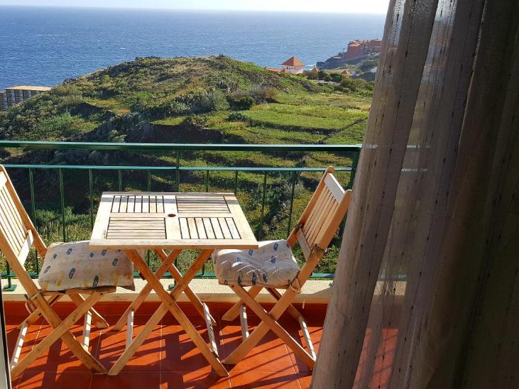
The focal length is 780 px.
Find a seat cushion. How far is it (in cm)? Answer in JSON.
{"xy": [84, 267], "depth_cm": 331.7}
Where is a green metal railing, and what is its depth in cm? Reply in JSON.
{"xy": [160, 169], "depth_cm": 395.7}
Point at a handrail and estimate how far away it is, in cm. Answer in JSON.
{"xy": [175, 145], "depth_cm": 381.4}
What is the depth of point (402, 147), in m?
2.087
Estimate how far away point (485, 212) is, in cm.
202.8
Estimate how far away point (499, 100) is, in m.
1.977
